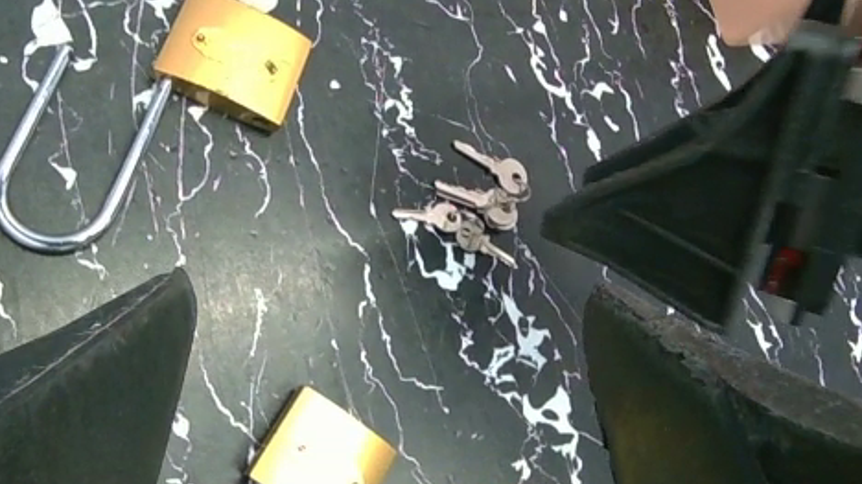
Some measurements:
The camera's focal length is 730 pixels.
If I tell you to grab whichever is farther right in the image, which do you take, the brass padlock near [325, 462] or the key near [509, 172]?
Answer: The key.
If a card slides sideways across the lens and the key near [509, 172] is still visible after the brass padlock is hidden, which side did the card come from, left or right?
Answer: Left.
